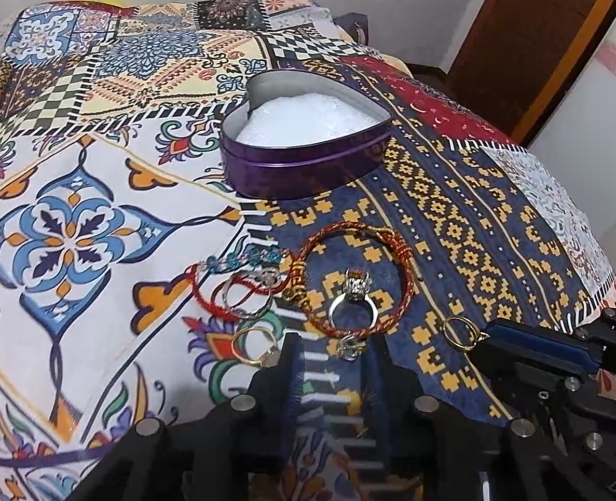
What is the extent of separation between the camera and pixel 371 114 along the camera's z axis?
18.8 cm

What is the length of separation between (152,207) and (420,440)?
0.166 metres

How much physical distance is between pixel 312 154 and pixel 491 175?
14.5 centimetres

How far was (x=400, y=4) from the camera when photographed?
1346 mm

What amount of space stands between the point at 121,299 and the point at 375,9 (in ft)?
6.109

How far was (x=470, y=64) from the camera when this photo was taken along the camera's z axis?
1.620m

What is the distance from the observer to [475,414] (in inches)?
4.30

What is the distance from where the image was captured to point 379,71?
0.951 ft

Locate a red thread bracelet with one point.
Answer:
(232, 292)

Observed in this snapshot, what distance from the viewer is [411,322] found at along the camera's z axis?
0.454ft

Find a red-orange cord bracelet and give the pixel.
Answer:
[360, 286]

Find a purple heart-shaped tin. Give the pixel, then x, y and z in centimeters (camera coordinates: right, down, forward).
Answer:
[306,157], at (-0.1, -4.7, 15.7)

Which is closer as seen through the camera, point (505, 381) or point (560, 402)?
point (560, 402)

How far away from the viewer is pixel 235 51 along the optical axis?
0.845ft

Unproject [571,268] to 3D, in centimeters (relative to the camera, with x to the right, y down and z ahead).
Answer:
(18.5, 1.1, 16.8)

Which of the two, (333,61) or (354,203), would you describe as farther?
(333,61)

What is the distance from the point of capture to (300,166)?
160 mm

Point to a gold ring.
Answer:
(255, 343)

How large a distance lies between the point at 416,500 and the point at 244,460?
76 mm

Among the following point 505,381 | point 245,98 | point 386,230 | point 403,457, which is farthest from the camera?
point 245,98

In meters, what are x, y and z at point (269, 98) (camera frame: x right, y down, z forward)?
(-0.028, -0.103, 0.200)

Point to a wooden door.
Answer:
(543, 5)
